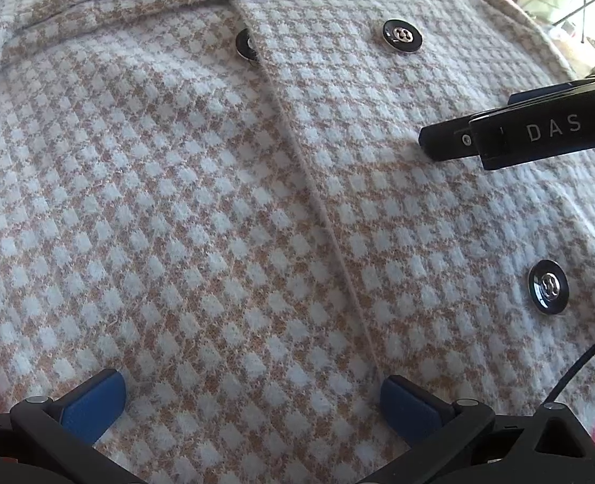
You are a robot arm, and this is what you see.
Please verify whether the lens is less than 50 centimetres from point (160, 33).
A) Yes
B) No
A)
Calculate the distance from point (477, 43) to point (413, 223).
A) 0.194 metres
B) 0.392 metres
A)
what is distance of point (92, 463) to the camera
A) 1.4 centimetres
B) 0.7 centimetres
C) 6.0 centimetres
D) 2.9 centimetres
C)
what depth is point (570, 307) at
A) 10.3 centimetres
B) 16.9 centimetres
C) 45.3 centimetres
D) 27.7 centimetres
B)
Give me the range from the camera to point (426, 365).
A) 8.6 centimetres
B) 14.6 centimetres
B)
